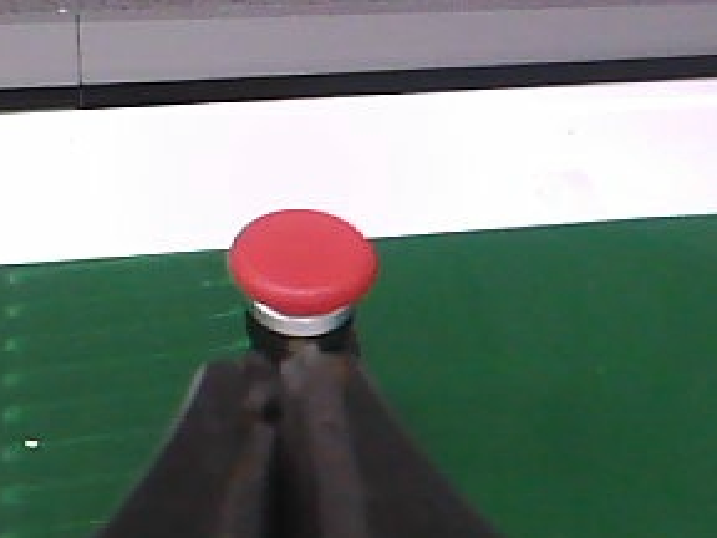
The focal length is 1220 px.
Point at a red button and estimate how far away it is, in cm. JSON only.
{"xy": [299, 262], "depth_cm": 34.6}
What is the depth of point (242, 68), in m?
0.63
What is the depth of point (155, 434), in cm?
36.3
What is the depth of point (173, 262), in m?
0.42
